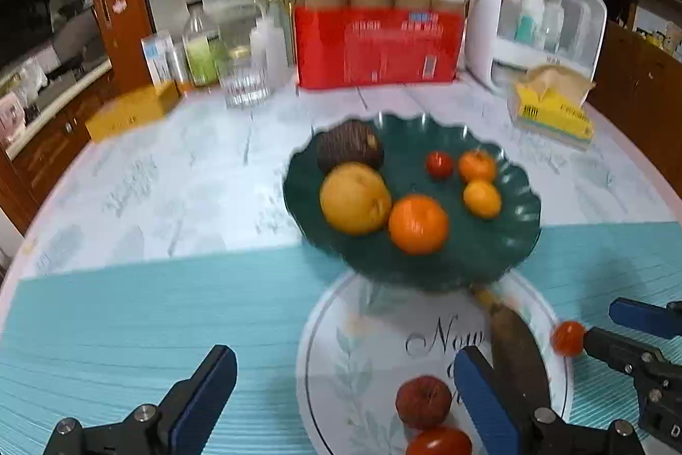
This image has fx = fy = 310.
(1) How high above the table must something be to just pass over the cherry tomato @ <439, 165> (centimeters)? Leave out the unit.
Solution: 3.1
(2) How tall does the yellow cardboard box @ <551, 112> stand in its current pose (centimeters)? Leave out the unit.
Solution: 5.9
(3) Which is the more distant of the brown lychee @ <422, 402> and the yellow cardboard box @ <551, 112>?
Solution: yellow cardboard box
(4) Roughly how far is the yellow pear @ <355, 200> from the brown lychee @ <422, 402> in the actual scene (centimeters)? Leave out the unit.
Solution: 14.1
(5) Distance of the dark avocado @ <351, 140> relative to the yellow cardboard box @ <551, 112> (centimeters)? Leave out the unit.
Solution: 34.0
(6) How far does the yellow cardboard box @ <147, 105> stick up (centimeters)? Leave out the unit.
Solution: 4.8
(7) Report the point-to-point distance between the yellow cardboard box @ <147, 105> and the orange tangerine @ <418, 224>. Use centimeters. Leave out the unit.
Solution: 51.4
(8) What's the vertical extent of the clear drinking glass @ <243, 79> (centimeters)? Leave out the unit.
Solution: 7.9
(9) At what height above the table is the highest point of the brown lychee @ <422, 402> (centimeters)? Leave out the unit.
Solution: 2.6
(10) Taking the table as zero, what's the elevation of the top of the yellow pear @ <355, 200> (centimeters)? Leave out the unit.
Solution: 5.6
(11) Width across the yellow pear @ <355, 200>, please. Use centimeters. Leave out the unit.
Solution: 5.1
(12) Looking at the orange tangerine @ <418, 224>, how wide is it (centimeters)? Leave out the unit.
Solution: 4.5
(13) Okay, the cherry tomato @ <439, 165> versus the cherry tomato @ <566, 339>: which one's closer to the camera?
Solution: cherry tomato @ <566, 339>
